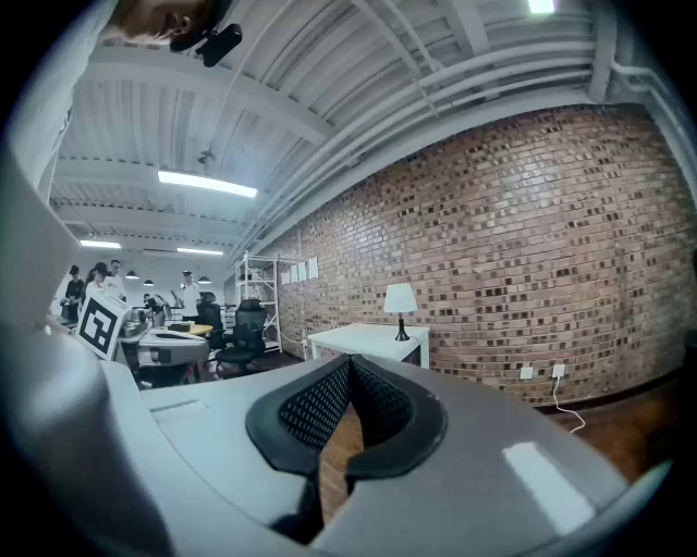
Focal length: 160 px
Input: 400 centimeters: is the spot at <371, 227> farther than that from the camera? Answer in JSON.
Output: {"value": false}
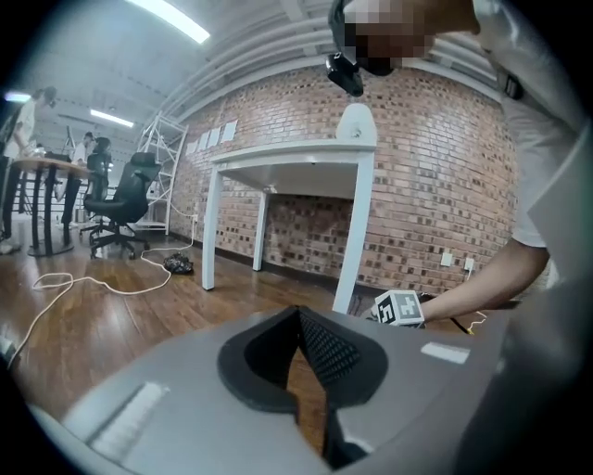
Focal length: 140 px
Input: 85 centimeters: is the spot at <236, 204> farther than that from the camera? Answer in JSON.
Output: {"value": true}
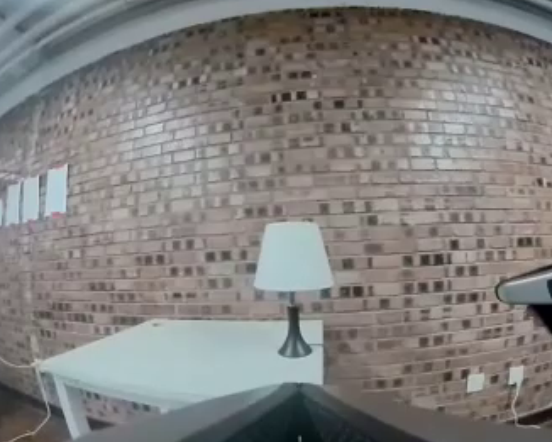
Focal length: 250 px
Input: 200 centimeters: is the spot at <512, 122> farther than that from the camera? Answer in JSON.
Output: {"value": false}
